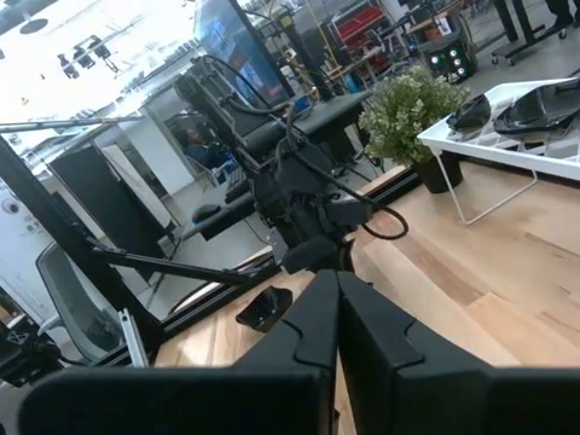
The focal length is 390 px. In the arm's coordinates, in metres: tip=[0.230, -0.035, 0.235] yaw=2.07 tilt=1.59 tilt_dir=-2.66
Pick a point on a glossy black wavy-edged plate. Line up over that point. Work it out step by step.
Glossy black wavy-edged plate: pixel (544, 115)
Where the gripper would land: below the image
Error right in the image ≈ 0.191 m
Error up in the image ≈ 0.255 m
Image right, in the arm's axes = (cos(yaw), sin(yaw)) = (cos(2.07), sin(2.07)) = (-0.479, 0.878)
Image up, in the arm's axes = (-sin(yaw), cos(yaw)) = (-0.878, -0.479)
Move = error right × image right + error up × image up = 0.191 × (-0.479, 0.878) + 0.255 × (-0.878, -0.479) = (-0.315, 0.046) m
New position = tip + move = (0.230, -0.035) + (-0.315, 0.046) = (-0.085, 0.011) m
Distance to move = √((-0.315)² + 0.046²) = 0.318 m
Already lined up (within 0.02 m)? 0.318 ≥ 0.02, so no
